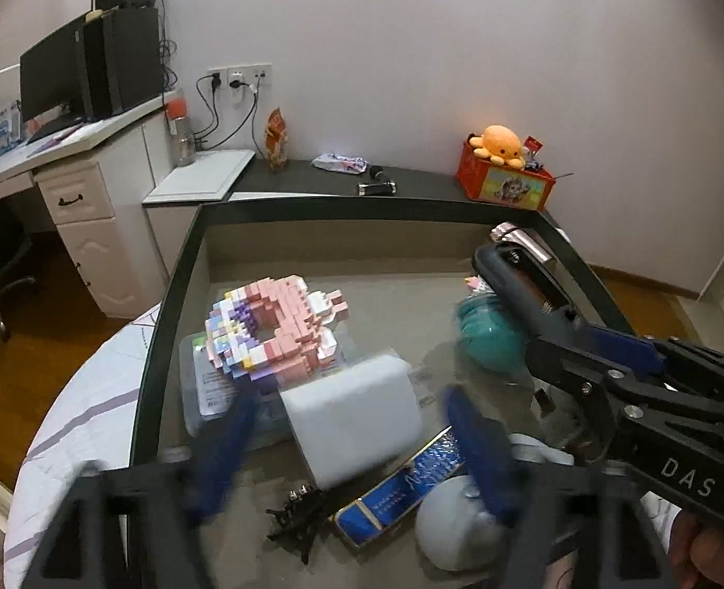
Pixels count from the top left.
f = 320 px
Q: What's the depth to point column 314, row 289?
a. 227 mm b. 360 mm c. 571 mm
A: a
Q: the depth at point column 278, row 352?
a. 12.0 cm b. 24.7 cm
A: a
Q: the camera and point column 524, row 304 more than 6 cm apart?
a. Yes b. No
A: a
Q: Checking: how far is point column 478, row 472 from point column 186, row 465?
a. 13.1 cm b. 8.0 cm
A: b
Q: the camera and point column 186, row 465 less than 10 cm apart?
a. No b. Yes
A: b
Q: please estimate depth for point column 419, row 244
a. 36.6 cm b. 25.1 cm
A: b
